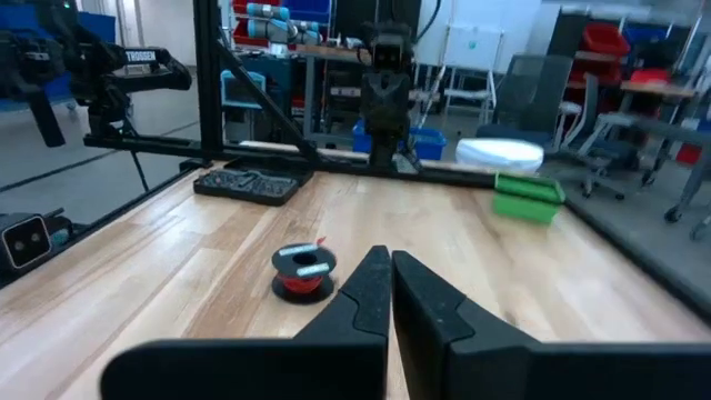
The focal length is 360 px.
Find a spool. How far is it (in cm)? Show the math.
Pixel: (302, 261)
Endpoints: (304, 243), (304, 303)
Size in the image = 303 - 243 = 60 px
Physical size ≈ 6.4 cm
Distance = focal length · physical size / size in the image = 360 · 6.4 / 60 = 38.4 cm
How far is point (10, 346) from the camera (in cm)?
28.1
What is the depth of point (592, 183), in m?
3.385
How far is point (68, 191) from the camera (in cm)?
225.1
